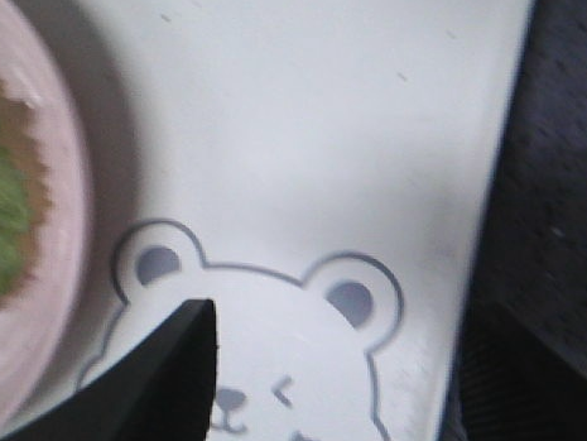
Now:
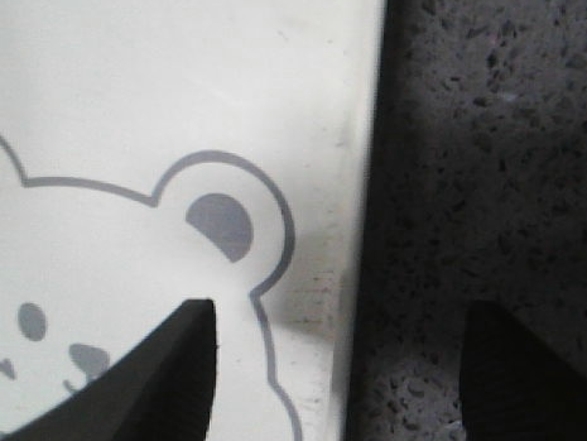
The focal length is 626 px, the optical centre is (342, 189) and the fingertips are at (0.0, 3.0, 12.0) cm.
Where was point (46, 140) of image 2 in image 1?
[227, 237]
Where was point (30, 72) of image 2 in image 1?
[223, 190]
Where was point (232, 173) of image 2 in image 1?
[364, 268]
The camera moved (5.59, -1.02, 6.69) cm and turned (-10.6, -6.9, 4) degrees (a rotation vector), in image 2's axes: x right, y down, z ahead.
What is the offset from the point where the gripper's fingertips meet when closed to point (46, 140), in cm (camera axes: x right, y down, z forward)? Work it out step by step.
Match in image 1: (227, 237)
Lens distortion: small
Corrected for the turn = (227, 237) rotated by (10.6, 6.9, -4) degrees = (303, 126)
Parallax in x = 303 - 46 = 257 px
Pixels from centre = 303 - 342 = -39 px
Depth = (focal length × move right - pixels from centre × move ahead) / parallax = (626 × 5.59 - (-39) × 6.69) / 257 = (3499.34 - (-260.91)) / 257 = 3760.25 / 257 = 14.6 cm
Right of the camera = (x - centre x) × depth / focal length = (46 - 342) × 14.6 / 626 = -6.9 cm
Down from the camera = (y - centre y) × depth / focal length = (140 - 189) × 14.6 / 626 = -1.1 cm
From the fingertips = (right, down, depth) - fingertips = (-6.9, -1.1, 14.6) - (0.0, 3.0, 12.0) = (-6.9, -4.1, 2.6) cm
Would closing now pinch that exact spot? no
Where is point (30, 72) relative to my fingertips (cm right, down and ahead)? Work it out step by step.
Match in image 1: (223, 190)
Lens distortion: small
Corrected for the turn = (223, 190) rotated by (10.6, 6.9, -4) degrees = (295, 79)
Parallax in x = 295 - 30 = 265 px
Pixels from centre = 295 - 342 = -47 px
Depth = (focal length × move right - pixels from centre × move ahead) / parallax = (626 × 5.59 - (-47) × 6.69) / 265 = (3499.34 - (-314.43)) / 265 = 3813.77 / 265 = 14.4 cm
Right of the camera = (x - centre x) × depth / focal length = (30 - 342) × 14.4 / 626 = -7.2 cm
Down from the camera = (y - centre y) × depth / focal length = (72 - 189) × 14.4 / 626 = -2.7 cm
From the fingertips = (right, down, depth) - fingertips = (-7.2, -2.7, 14.4) - (0.0, 3.0, 12.0) = (-7.2, -5.7, 2.4) cm
Would closing now pinch that exact spot? no
